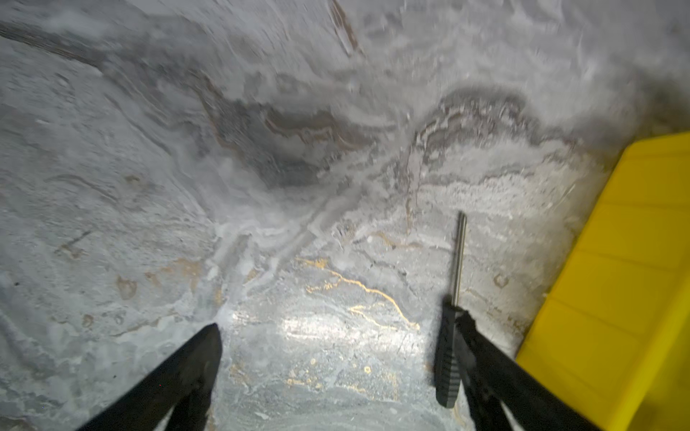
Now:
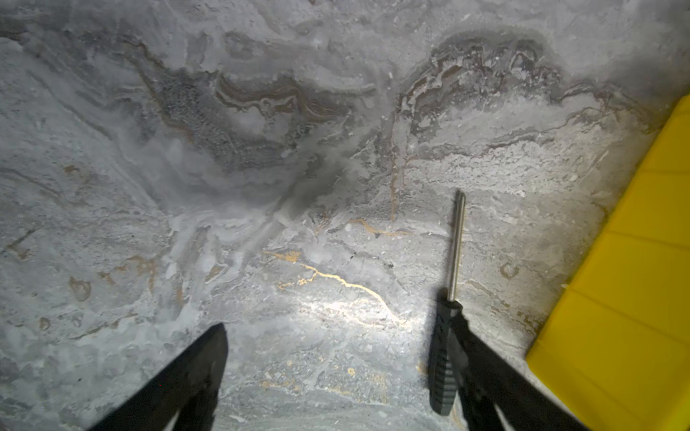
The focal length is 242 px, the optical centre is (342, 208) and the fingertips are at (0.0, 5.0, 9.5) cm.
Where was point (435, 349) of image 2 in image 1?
[441, 349]
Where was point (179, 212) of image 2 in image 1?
[224, 221]
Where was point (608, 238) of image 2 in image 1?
[578, 255]
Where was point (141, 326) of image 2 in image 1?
[180, 324]
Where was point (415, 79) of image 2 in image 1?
[427, 121]
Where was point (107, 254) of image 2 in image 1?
[155, 256]
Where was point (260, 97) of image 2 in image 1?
[302, 127]
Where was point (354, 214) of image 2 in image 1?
[375, 228]
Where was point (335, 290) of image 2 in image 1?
[356, 294]
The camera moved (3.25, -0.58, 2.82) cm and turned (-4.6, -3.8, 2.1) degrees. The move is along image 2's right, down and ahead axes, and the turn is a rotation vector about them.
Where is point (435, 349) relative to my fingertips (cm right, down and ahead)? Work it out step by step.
Match in image 1: (441, 349)
Lens distortion: small
Without the rotation = (441, 349) rotated by (4.6, 3.8, -2.1) degrees = (460, 324)
Shift in x = 460 - 435 = 25 px
Pixels from centre = 460 - 342 = 118 px
Depth = (focal length · move right - pixels from centre · move ahead) / shift = (242 · 3.25 - 118 · 2.82) / 25 = (786.5 - 332.76) / 25 = 453.74 / 25 = 18.1 cm
Right of the camera ≈ 7.0 cm
Down from the camera ≈ 9.9 cm
Offset = (right, down, depth) - fingertips = (7.0, 9.9, 18.1) - (0.0, 5.0, 9.5) = (7.0, 4.9, 8.6) cm
If I closed now, would that point be between the fingertips? no
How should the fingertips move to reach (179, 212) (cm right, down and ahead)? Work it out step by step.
Match in image 1: (224, 221)
Lens distortion: small
Without the rotation = (224, 221) rotated by (4.6, 3.8, -2.1) degrees = (244, 205)
Shift in x = 244 - 179 = 65 px
Pixels from centre = 244 - 342 = -98 px
Depth = (focal length · move right - pixels from centre · move ahead) / shift = (242 · 3.25 - (-98) · 2.82) / 65 = (786.5 - (-276.36)) / 65 = 1062.86 / 65 = 16.4 cm
Right of the camera = (x - centre x) · depth / focal length = (179 - 342) · 16.4 / 242 = -11.0 cm
Down from the camera = (y - centre y) · depth / focal length = (212 - 208) · 16.4 / 242 = 0.3 cm
Offset = (right, down, depth) - fingertips = (-11.0, 0.3, 16.4) - (0.0, 5.0, 9.5) = (-11.0, -4.7, 6.9) cm
If I closed now, would that point be between the fingertips? no
